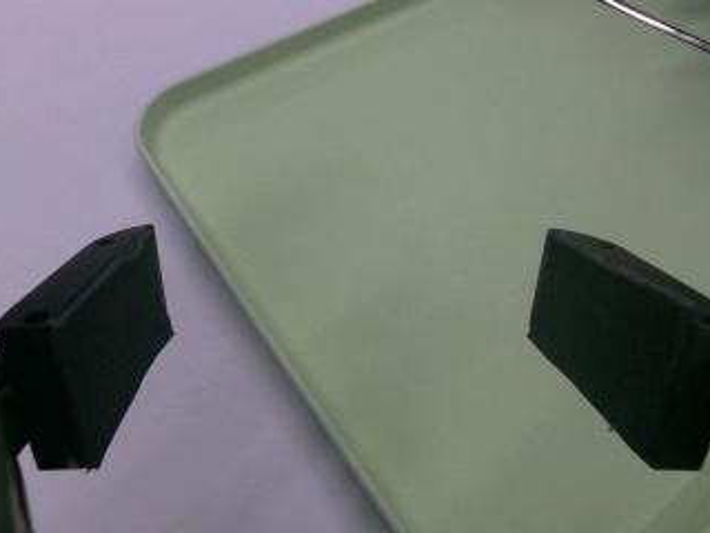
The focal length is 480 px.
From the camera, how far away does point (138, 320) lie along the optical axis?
0.089 m

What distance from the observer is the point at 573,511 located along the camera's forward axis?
6.22 inches

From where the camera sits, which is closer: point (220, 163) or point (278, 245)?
point (278, 245)

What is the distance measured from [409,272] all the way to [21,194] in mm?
177

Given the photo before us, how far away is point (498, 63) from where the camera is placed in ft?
0.885

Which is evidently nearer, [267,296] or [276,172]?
[267,296]

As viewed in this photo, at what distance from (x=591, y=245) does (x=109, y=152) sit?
21.3cm

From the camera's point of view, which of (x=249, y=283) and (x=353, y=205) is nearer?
(x=249, y=283)

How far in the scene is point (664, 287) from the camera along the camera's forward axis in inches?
3.19

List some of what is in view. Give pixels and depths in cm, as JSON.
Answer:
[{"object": "spoon handle", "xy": [691, 38], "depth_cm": 29.1}]

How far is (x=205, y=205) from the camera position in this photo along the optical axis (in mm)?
208

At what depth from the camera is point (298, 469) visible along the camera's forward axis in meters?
0.159

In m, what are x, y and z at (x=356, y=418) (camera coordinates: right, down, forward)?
(0.000, 0.053, 0.167)

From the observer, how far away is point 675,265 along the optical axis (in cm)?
21.1

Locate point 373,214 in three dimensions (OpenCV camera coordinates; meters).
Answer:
(0.008, -0.023, 0.213)

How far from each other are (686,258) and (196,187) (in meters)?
0.213

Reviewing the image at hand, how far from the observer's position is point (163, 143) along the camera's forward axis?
22.3 centimetres

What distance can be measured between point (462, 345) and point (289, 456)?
7.5 centimetres
